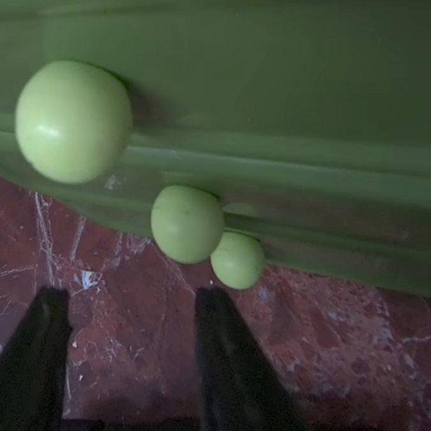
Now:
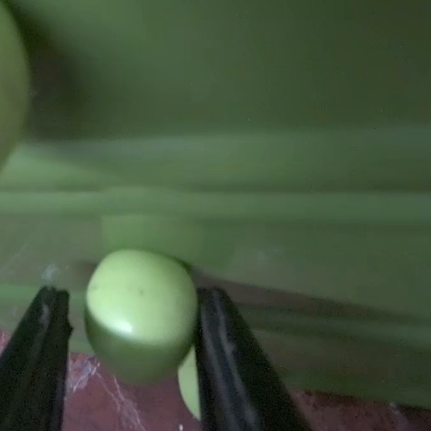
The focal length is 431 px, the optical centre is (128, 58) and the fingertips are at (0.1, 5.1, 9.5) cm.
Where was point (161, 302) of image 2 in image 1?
[200, 218]
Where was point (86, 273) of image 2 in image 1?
[153, 196]
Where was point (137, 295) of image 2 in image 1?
[184, 214]
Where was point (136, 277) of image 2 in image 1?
[184, 203]
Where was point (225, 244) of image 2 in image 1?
[239, 178]
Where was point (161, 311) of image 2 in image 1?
[199, 224]
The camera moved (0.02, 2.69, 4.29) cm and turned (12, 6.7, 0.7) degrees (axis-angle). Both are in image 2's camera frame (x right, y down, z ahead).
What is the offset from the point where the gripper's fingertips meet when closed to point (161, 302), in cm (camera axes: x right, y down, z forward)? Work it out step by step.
Same point in image 1: (200, 218)
Lens distortion: small, but non-square pixels can throw off triangulation
Depth: about 8.1 cm
Right of the camera: about 0.6 cm
Down from the camera: about 4.3 cm
Offset = (right, down, depth) - fingertips = (0.6, 4.3, 8.1) - (0.1, 5.1, 9.5) = (0.5, -0.8, -1.4) cm
Would the fingertips close on that exact spot? maybe
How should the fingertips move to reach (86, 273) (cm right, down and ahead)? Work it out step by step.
Same point in image 1: (153, 196)
Lens distortion: small, but non-square pixels can throw off triangulation
Depth: about 10.6 cm
Right of the camera: about -1.0 cm
Down from the camera: about 4.9 cm
Offset = (right, down, depth) - fingertips = (-1.0, 4.9, 10.6) - (0.1, 5.1, 9.5) = (-1.1, -0.2, 1.1) cm
Would the fingertips close on that exact spot? maybe
